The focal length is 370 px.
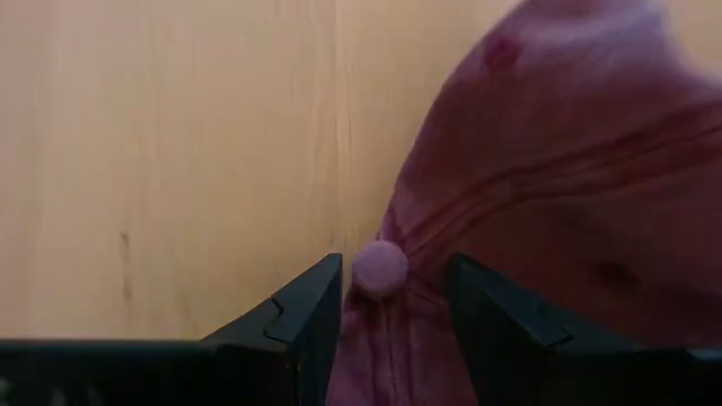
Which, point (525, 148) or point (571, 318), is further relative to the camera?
point (525, 148)

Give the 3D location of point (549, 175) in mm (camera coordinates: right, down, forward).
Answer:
(50, -8, 98)

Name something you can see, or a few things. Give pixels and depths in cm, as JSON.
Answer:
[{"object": "crown cloth", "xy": [371, 338], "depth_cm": 10.7}]

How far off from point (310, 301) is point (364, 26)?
9.5 centimetres

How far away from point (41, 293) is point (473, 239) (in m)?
0.132

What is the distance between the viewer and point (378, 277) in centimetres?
10.7

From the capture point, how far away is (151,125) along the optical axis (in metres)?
0.117

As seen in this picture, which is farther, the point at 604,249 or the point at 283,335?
the point at 604,249

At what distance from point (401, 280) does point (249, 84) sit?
0.080 m

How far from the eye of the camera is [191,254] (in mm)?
115

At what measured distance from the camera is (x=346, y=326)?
4.28 inches

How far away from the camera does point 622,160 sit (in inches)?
3.57

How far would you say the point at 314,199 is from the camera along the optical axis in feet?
0.388

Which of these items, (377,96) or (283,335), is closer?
(283,335)

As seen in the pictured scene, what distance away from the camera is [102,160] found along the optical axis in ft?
0.377

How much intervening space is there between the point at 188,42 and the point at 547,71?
110 millimetres

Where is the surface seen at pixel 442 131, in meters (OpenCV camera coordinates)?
(0.023, -0.022, 0.108)

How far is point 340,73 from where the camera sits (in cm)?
12.2
